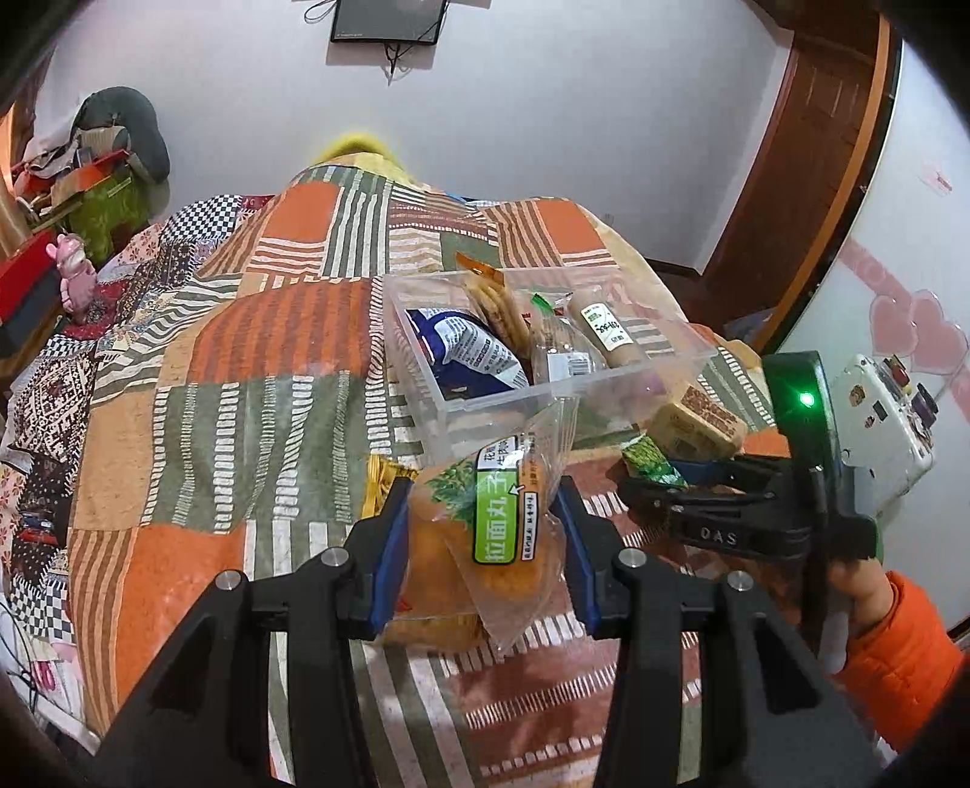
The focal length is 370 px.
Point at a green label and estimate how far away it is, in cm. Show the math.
Location: (496, 502)
Endpoints: (476, 516), (517, 517)
Size in pixels = sqrt((517 - 476)^2 + (517 - 516)^2) = 41 px
Real size ≈ 1.2 cm
Distance = focal length * real size / size in pixels = 370 * 1.2 / 41 = 10.8 cm
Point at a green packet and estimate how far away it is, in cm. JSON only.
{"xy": [644, 460], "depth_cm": 23.9}
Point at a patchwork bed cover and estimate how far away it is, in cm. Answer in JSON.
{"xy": [200, 430], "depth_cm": 22.3}
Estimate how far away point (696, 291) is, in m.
2.060
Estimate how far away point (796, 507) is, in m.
0.131
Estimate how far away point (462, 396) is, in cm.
27.8
